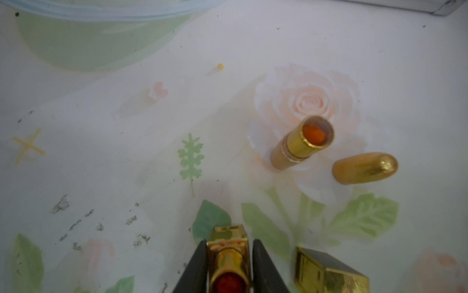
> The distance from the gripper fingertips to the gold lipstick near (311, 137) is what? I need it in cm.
7.1 centimeters.
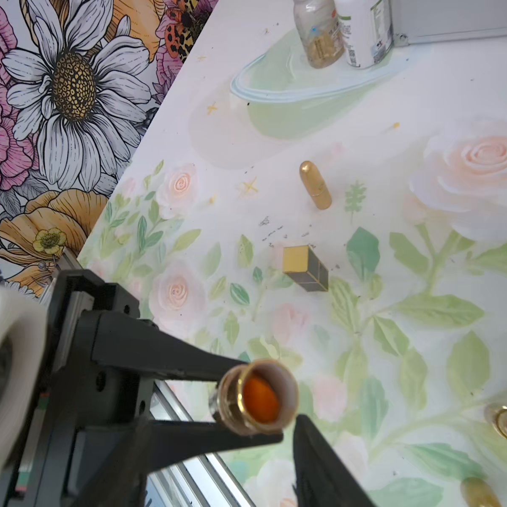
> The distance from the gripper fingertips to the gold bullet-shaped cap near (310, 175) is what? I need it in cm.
24.6 centimeters.
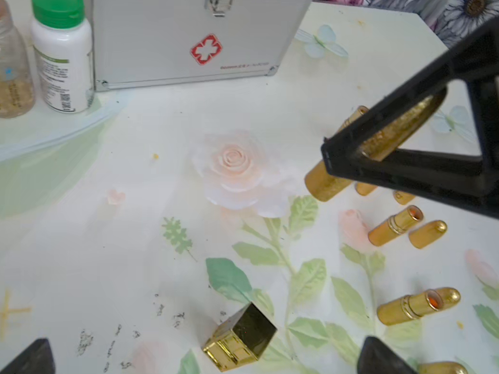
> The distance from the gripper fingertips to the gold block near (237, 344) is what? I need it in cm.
11.8 centimeters.
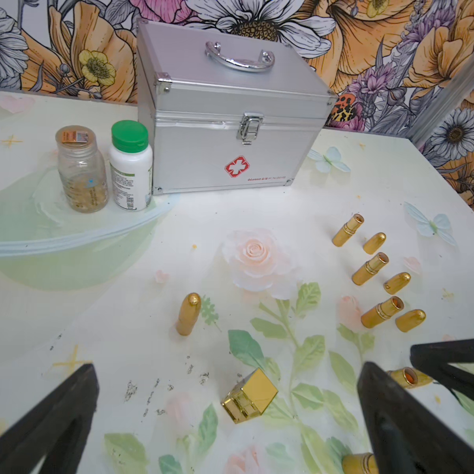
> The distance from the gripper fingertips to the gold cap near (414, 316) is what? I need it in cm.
36.2 centimeters.
